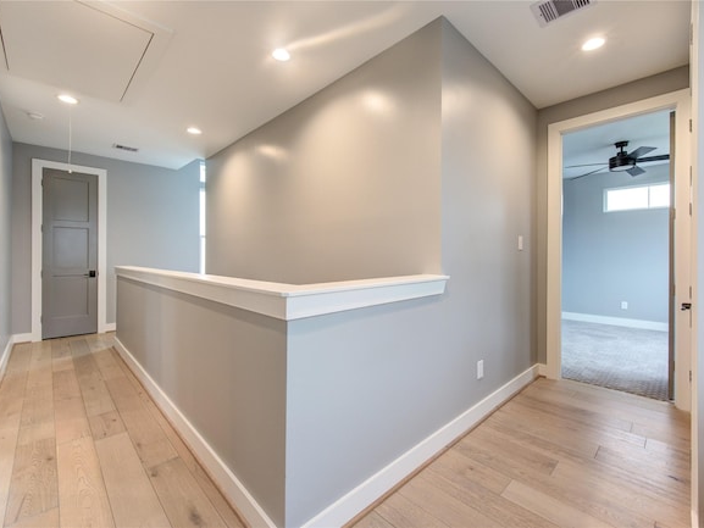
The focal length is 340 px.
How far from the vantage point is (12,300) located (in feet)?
13.8

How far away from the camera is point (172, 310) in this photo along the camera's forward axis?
2.25 metres

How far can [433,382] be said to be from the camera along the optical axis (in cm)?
193

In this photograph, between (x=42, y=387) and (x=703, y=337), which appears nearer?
(x=703, y=337)

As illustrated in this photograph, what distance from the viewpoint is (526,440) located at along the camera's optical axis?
2078 mm

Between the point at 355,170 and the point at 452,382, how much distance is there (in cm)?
160

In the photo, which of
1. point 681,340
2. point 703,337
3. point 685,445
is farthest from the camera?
point 681,340

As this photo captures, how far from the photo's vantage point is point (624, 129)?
12.6 feet

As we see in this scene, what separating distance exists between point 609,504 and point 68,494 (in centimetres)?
252

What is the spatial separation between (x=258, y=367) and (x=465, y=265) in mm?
1456

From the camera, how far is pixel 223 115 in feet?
11.0

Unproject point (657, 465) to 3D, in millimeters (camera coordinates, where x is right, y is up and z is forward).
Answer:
(1674, -1105, 1839)

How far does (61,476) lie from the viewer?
1.72 metres

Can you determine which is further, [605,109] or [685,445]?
[605,109]

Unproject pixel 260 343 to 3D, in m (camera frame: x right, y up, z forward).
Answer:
(-0.37, -0.32, 1.36)

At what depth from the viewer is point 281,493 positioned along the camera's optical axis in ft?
4.13

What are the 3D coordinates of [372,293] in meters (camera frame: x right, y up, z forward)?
(0.09, -0.13, 1.50)

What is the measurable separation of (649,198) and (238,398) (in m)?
6.79

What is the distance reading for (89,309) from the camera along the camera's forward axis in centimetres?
481

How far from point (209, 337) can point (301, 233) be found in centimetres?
150

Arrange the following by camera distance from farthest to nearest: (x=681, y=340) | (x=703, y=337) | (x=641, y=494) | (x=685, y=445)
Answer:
1. (x=681, y=340)
2. (x=685, y=445)
3. (x=641, y=494)
4. (x=703, y=337)

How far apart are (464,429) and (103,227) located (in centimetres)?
529
